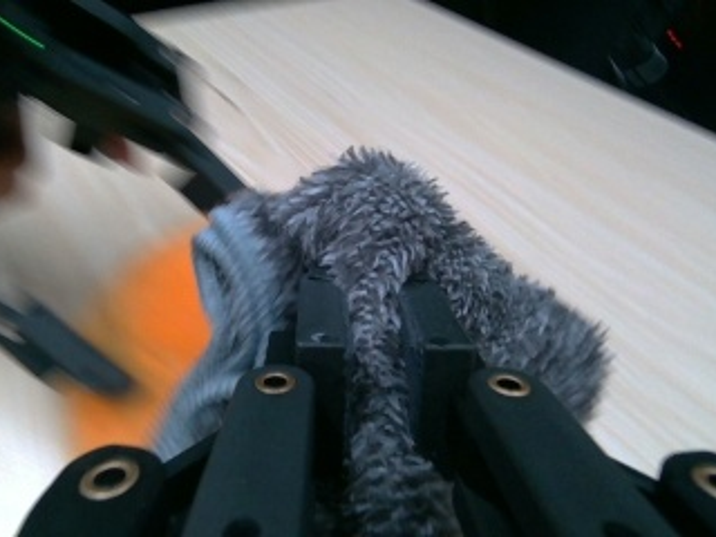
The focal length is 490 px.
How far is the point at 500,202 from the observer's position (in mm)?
340

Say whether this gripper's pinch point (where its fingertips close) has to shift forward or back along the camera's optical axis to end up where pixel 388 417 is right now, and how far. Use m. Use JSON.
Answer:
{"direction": "back", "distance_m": 0.030}

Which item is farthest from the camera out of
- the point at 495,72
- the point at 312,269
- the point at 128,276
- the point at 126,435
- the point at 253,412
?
the point at 495,72

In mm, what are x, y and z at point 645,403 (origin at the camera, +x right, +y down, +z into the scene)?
(135, 64, 241)

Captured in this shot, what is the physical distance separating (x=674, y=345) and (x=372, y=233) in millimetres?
244

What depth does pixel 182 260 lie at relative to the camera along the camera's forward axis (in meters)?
0.263

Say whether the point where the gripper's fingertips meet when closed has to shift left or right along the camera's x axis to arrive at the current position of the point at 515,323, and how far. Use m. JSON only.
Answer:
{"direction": "right", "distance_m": 0.035}

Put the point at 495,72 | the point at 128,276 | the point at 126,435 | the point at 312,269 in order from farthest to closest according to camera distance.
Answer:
the point at 495,72 > the point at 128,276 > the point at 126,435 > the point at 312,269

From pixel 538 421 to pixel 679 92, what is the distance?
2.045 metres

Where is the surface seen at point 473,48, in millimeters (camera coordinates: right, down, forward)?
(123, -238, 536)

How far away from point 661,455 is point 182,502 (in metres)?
0.229

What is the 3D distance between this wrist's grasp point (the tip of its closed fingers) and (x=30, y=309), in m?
0.081

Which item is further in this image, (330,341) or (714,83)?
(714,83)

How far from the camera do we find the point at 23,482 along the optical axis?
0.570 feet

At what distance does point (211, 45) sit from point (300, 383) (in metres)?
0.482

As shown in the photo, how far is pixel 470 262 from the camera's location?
0.104m

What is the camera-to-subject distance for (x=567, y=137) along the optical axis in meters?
0.418

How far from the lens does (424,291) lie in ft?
0.300

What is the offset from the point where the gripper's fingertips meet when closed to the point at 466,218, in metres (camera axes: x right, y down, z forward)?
(0.071, -0.039, 0.210)

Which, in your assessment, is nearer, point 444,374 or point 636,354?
point 444,374

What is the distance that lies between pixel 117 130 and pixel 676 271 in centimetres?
32.0

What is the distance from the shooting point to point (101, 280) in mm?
245

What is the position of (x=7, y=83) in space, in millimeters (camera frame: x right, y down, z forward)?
(-102, -54, 132)

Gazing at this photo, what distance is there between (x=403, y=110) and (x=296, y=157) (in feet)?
0.394

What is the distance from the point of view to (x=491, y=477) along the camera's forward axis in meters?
0.063

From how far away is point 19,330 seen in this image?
4.41 inches

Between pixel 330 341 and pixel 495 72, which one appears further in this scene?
pixel 495 72
